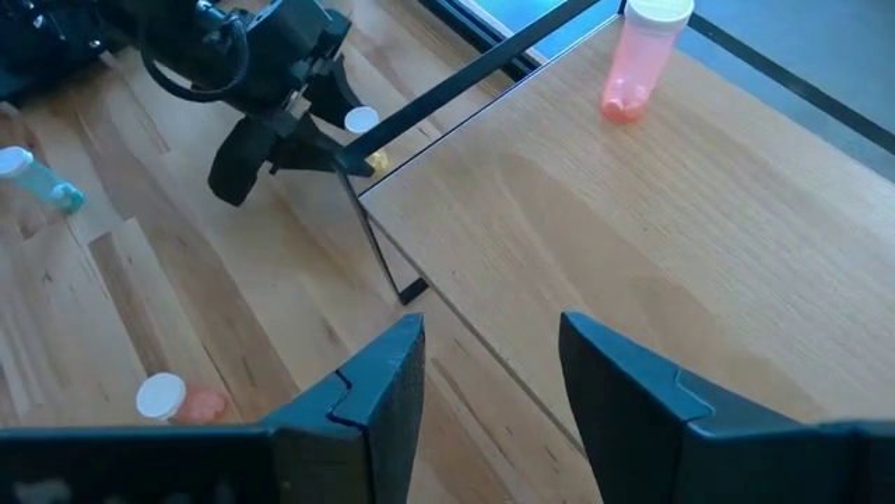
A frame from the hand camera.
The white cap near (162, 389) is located 10.2 in from the end effector's fingertips.
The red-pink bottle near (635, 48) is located 6.2 in from the end effector's fingertips.
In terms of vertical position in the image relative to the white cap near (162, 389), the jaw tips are further up.
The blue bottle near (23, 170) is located 17.7 in from the end effector's fingertips.
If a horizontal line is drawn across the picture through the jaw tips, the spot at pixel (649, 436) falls below it.
